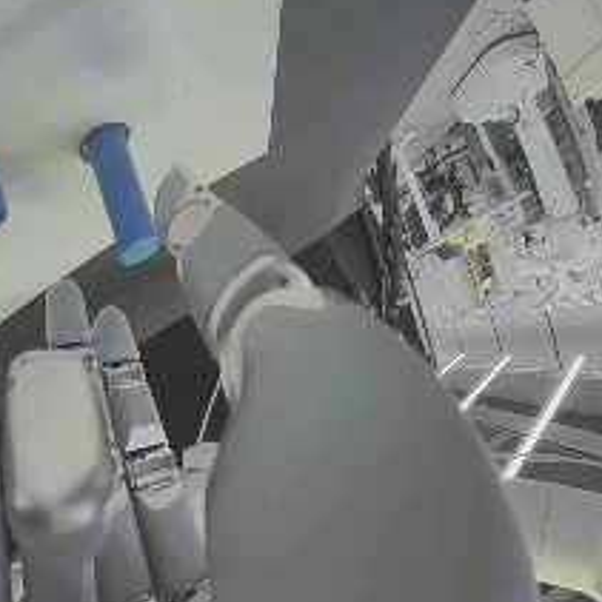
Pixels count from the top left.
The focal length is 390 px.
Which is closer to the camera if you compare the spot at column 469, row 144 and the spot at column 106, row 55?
In this photo, of the spot at column 469, row 144 and the spot at column 106, row 55, the one closer to the camera is the spot at column 106, row 55.
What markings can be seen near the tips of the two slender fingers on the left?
Each has a thin dark blue band across it just below the pale fingertip.
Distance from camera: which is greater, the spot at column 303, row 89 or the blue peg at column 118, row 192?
Ranking the spot at column 303, row 89 and the blue peg at column 118, row 192 by depth, the farther comes out as the spot at column 303, row 89.
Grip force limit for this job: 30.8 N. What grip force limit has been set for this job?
30.8 N
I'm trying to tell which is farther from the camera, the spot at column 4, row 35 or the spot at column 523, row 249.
Of the spot at column 4, row 35 and the spot at column 523, row 249, the more remote from the camera is the spot at column 523, row 249.
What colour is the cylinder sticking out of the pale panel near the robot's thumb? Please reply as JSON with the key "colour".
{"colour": "blue"}
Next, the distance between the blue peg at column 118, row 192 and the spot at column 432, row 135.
Going straight from the blue peg at column 118, row 192 to the spot at column 432, row 135 covers 335.3 cm.
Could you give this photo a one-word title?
Reaching
